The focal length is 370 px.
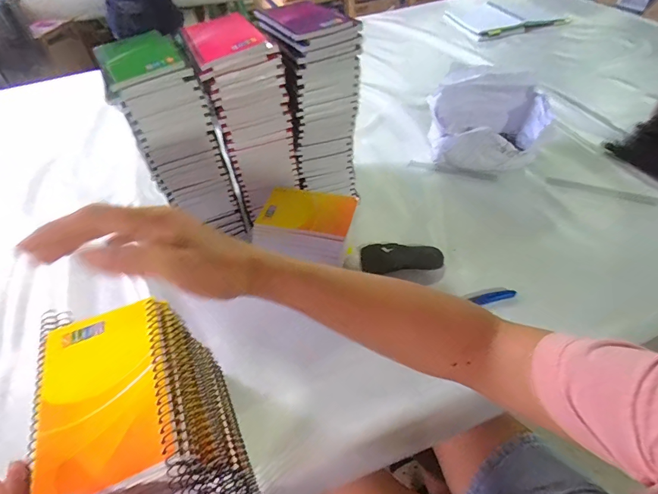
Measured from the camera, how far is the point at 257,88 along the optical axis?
442mm

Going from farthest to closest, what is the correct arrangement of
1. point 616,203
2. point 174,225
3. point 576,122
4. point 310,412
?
point 576,122, point 616,203, point 310,412, point 174,225

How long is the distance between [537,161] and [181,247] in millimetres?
656

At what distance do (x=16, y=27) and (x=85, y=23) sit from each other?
2.321 feet

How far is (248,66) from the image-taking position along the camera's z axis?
1.397ft

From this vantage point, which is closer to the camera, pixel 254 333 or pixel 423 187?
pixel 254 333

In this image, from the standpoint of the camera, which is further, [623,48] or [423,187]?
[623,48]

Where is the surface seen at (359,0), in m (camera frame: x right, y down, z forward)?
(0.131, -1.072, 1.607)

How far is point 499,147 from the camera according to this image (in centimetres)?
55.4

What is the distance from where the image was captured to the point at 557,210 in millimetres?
594

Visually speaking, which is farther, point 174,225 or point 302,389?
point 302,389

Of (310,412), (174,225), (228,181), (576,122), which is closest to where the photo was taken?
(174,225)

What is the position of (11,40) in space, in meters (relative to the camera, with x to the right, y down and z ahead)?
(-1.084, -0.704, 1.264)

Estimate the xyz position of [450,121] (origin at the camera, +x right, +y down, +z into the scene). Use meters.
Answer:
(0.235, -0.244, 0.717)

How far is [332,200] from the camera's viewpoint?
518 mm

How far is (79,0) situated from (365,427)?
2282mm

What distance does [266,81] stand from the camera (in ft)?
1.45

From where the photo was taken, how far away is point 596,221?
586 mm

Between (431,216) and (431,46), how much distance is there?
0.69 meters

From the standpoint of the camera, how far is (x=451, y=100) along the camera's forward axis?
69.3 centimetres

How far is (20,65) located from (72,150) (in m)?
0.84

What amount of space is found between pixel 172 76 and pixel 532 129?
58.8cm

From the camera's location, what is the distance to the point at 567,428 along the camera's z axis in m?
0.24
